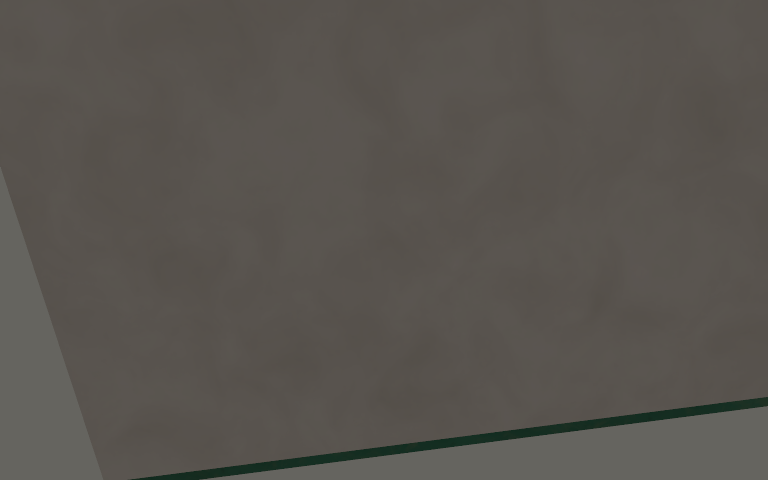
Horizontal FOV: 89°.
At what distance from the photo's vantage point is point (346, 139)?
1.547 metres

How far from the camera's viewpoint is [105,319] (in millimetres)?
1677

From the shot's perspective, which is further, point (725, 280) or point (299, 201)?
point (725, 280)

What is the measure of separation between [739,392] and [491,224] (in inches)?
56.71

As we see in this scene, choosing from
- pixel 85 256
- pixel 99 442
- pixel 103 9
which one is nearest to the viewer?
pixel 103 9

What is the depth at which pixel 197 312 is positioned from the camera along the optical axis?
1680mm

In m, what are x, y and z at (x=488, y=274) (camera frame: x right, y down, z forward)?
(0.444, 0.147, 1.677)

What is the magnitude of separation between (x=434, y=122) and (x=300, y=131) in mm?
524

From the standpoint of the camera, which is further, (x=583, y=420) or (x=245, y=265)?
(x=583, y=420)

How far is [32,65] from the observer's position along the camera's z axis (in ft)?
4.803

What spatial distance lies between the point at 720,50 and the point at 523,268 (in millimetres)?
1110

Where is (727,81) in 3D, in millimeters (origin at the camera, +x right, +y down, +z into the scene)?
(1338, -618, 1536)

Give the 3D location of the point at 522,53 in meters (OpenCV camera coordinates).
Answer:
(0.526, -0.708, 1.497)

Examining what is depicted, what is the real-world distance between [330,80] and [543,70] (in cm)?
81.6

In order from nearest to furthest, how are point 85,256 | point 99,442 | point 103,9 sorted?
1. point 103,9
2. point 85,256
3. point 99,442

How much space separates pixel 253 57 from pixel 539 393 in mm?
1861

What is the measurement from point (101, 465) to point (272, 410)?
0.847 m

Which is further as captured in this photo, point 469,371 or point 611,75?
point 469,371

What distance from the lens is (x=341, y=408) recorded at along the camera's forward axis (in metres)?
1.793

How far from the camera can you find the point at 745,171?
5.287 feet

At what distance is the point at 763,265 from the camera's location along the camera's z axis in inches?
66.87

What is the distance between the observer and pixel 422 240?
1.639 m

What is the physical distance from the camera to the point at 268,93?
4.936 ft
